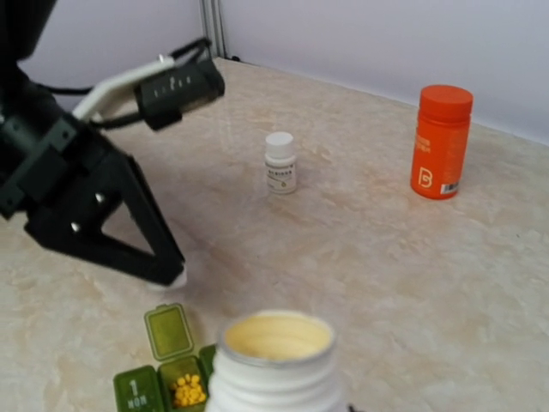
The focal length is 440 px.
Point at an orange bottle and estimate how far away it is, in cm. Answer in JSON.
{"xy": [444, 105], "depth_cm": 37.8}
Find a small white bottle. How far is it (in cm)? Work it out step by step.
Pixel: (280, 158)
Endpoints: (280, 132), (280, 193)
Apparent span = 193 - 132 = 61 px
Physical span ≈ 6.4 cm
Depth = focal length × physical span / apparent span = 440 × 6.4 / 61 = 46.2 cm
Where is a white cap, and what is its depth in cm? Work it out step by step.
Pixel: (279, 141)
Endpoints: (267, 145), (292, 145)
Apparent span = 292 - 267 = 25 px
Physical span ≈ 2.6 cm
Depth = focal length × physical span / apparent span = 440 × 2.6 / 25 = 45.8 cm
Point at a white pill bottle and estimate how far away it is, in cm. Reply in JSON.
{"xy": [275, 362], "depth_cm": 7.1}
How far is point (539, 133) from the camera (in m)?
0.551
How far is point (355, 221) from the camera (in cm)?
42.0
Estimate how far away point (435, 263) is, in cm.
36.3
